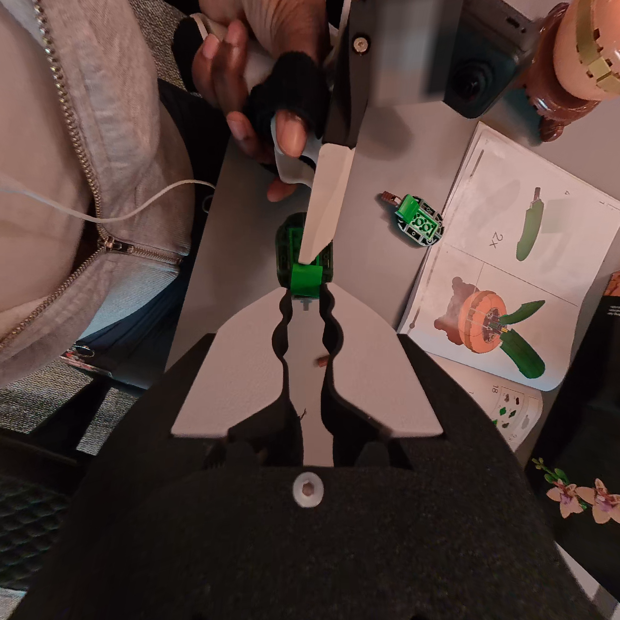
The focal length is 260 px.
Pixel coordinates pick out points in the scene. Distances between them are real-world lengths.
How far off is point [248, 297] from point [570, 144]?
0.319 metres.
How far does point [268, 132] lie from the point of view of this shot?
0.139 metres.
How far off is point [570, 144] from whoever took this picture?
0.235 metres.
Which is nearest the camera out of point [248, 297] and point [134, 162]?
Point [134, 162].
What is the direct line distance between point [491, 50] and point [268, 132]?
0.125 metres.
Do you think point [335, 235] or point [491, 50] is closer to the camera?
Point [491, 50].
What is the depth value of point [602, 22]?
0.155 metres.
